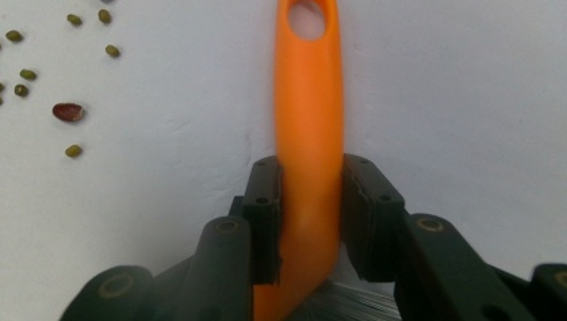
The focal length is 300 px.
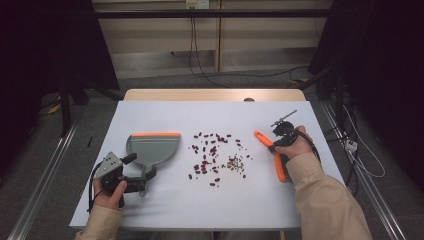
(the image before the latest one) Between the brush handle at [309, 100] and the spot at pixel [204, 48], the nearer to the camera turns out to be the brush handle at [309, 100].
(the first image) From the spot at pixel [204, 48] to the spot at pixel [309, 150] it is 6 cm.
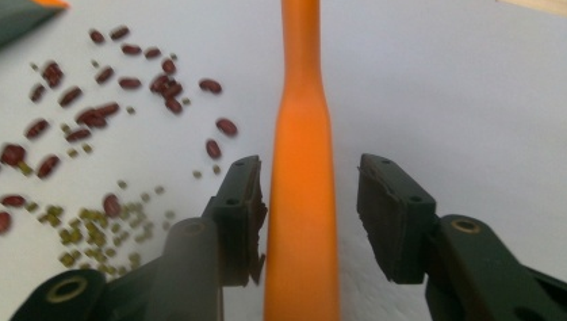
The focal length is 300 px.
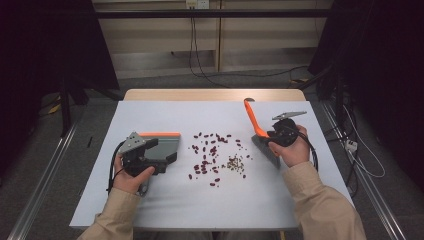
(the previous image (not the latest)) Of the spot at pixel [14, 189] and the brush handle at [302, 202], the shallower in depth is the brush handle at [302, 202].
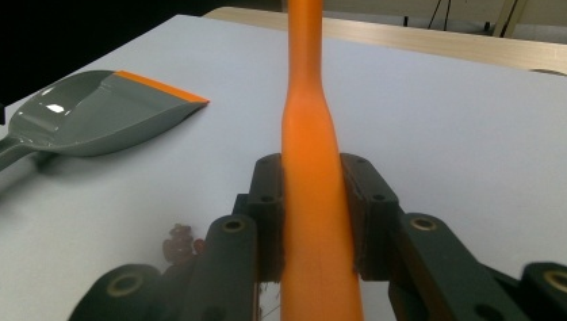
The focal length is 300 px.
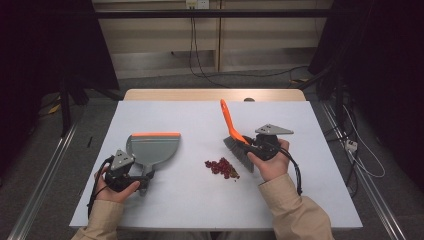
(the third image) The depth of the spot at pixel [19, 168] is 19 cm.
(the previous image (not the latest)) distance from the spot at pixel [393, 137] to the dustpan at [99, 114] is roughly 32 cm
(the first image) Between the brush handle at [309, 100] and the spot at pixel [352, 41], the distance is 5 cm.
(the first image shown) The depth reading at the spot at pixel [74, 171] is 11 cm.
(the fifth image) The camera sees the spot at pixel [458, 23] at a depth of 123 cm.
